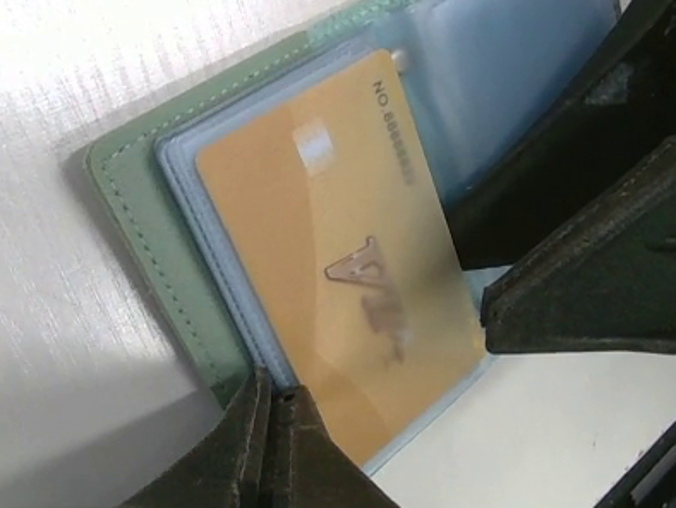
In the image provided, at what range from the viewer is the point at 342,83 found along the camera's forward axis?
147 millimetres

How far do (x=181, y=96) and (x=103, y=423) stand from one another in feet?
0.220

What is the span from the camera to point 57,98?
124 millimetres

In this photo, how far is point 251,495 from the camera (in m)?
0.083

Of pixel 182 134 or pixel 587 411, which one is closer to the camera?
pixel 182 134

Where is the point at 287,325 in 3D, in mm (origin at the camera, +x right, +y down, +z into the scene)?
(-11, 15, 143)

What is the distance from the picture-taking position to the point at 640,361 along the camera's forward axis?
24.9 cm

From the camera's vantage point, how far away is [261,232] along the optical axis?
0.454 ft

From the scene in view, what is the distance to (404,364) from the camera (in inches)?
6.41

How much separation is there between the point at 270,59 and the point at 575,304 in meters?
0.082

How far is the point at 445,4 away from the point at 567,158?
0.155ft

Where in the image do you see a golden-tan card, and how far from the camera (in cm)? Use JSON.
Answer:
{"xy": [344, 258], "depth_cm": 15.0}

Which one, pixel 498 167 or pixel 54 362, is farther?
pixel 498 167

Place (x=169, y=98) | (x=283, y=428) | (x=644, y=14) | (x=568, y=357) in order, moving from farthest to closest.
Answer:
1. (x=568, y=357)
2. (x=644, y=14)
3. (x=169, y=98)
4. (x=283, y=428)

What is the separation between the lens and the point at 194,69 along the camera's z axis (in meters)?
0.140

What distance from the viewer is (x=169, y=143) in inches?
5.01

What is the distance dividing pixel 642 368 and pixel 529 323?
14.1cm

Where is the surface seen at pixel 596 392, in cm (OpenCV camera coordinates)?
(9.0, 4.8, 23.3)
